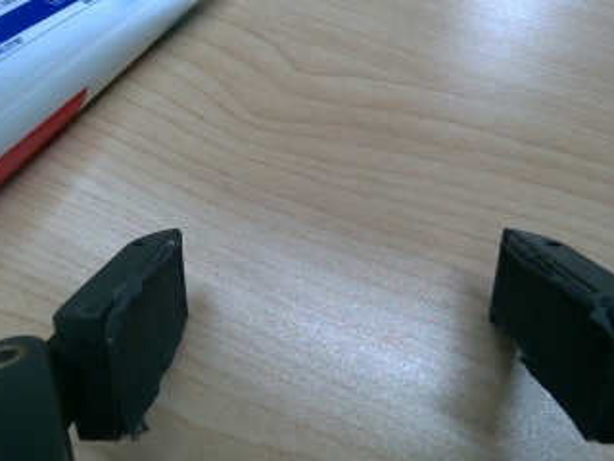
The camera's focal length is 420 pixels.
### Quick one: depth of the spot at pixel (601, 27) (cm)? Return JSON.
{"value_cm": 15.8}

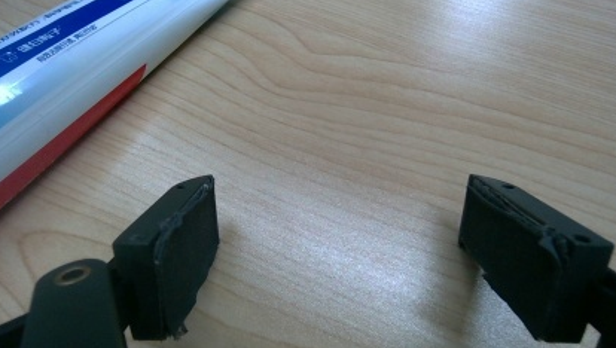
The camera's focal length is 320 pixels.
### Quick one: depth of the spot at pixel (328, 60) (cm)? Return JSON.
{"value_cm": 14.4}

